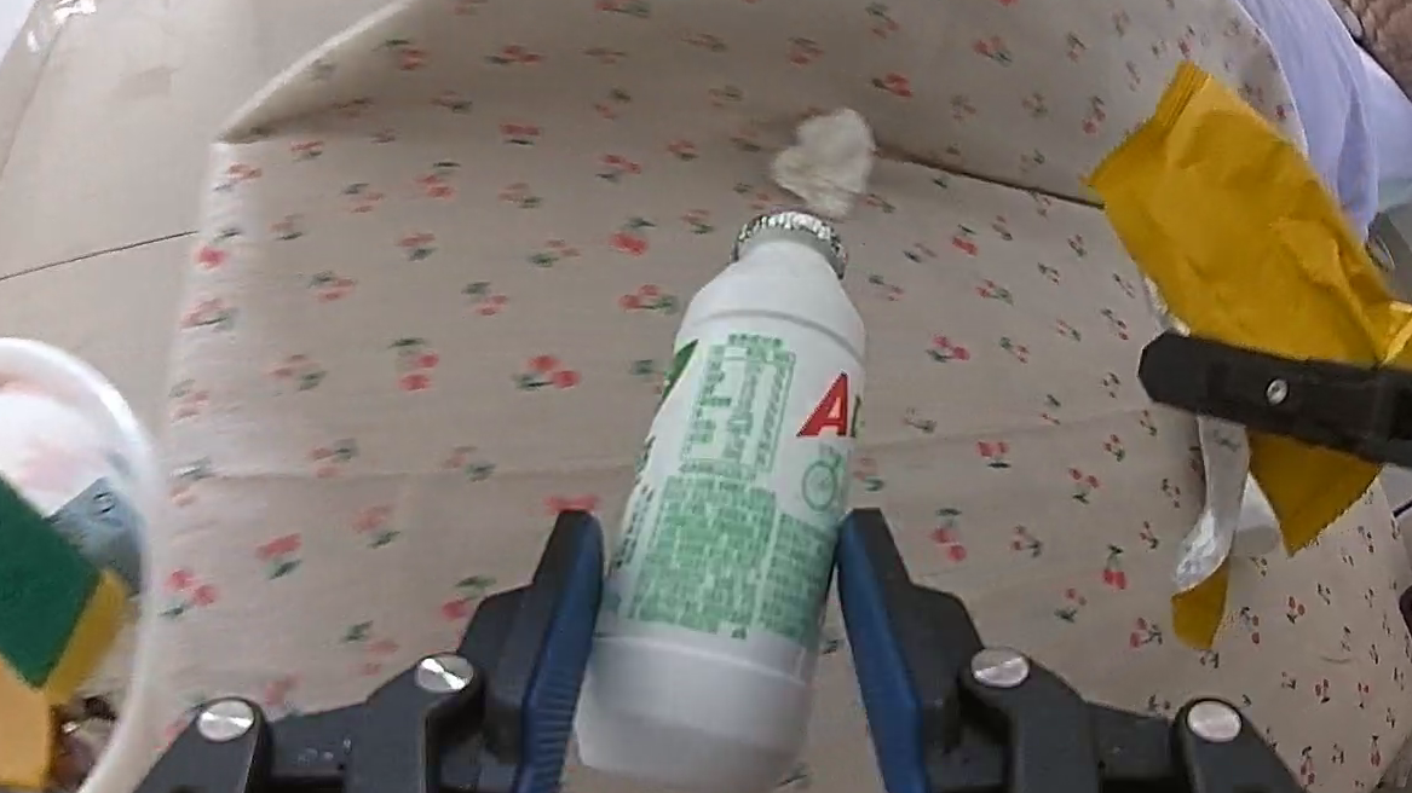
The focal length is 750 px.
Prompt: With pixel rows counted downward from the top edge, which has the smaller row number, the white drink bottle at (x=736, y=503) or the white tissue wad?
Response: The white tissue wad.

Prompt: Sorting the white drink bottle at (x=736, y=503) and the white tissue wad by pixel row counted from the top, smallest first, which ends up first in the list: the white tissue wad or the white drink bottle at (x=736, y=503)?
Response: The white tissue wad.

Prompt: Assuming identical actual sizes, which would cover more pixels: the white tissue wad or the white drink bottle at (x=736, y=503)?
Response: The white drink bottle.

